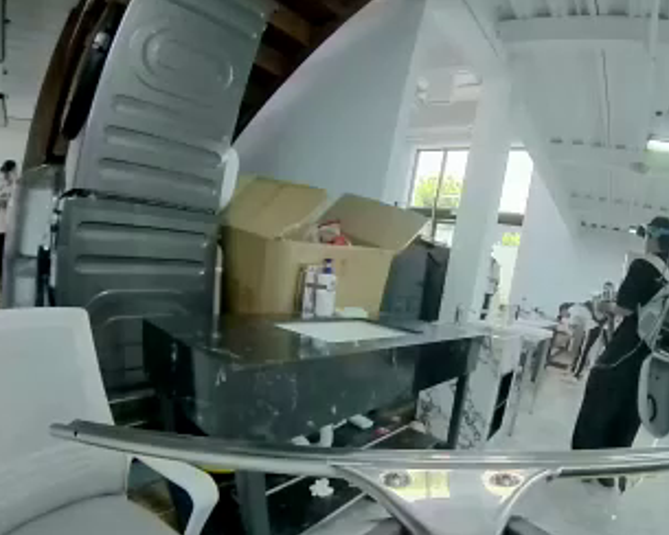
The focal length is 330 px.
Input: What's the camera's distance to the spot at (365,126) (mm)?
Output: 2048
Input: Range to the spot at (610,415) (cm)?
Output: 126.6
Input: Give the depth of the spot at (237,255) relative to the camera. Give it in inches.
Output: 53.7
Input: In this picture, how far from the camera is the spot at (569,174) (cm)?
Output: 380.6
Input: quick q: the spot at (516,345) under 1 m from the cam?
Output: Nope.
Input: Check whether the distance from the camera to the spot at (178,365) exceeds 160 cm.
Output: Nope.
